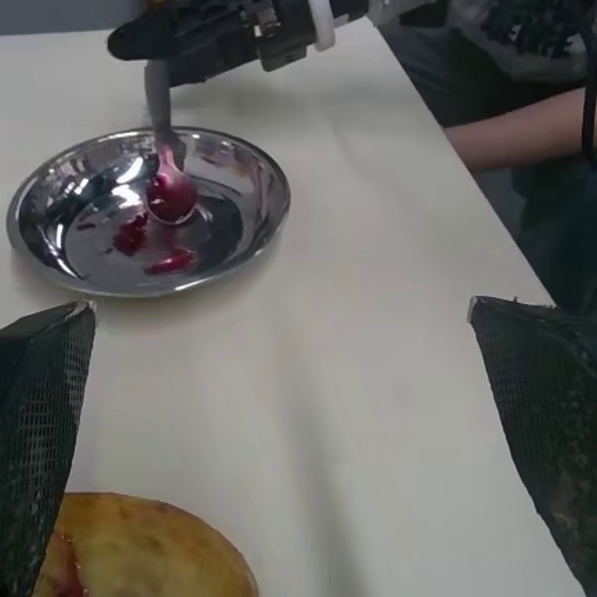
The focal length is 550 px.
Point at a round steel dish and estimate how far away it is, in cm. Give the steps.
Position in the image: (79, 223)
Endpoints: (7, 222), (289, 203)
Apparent span = √((289 − 7)² + (222 − 203)²) = 283 px
True span ≈ 14.0 cm
Depth = focal length × true span ÷ apparent span = 550 × 14.0 ÷ 283 = 27.2 cm
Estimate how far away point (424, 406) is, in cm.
20.9
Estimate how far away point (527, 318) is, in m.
0.08
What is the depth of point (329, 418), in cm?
20.8
